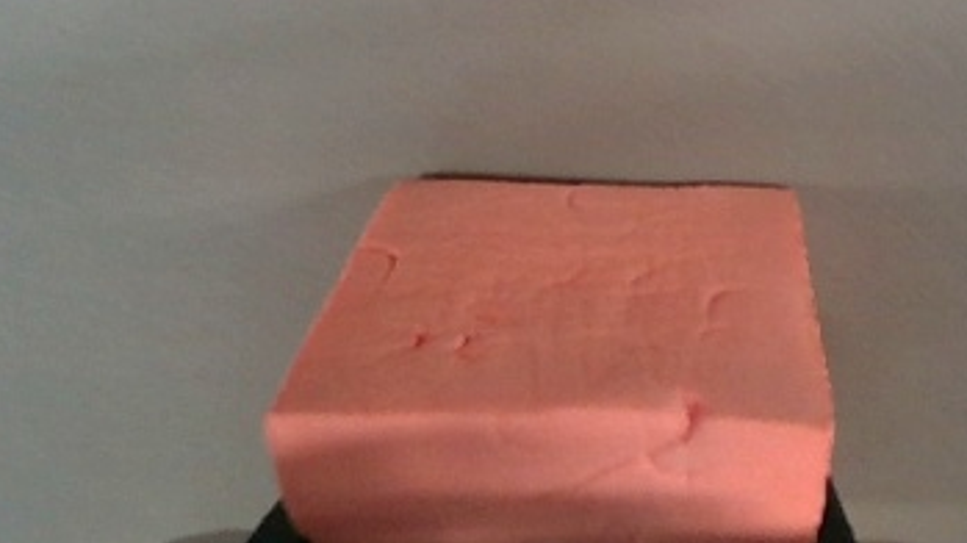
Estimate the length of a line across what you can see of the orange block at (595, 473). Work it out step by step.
Actual size: about 6.3 cm
Edges: (281, 473), (827, 473)
Size in pixels = 827 - 281 = 546 px
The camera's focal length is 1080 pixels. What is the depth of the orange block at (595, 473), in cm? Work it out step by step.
Distance = focal length * actual size / size in pixels = 1080 * 6.3 / 546 = 12.5 cm
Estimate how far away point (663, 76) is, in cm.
16.0
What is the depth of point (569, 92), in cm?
16.2
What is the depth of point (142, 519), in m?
0.199
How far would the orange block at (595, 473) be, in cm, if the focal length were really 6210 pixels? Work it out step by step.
Distance = focal length * actual size / size in pixels = 6210 * 6.3 / 546 = 71.7 cm
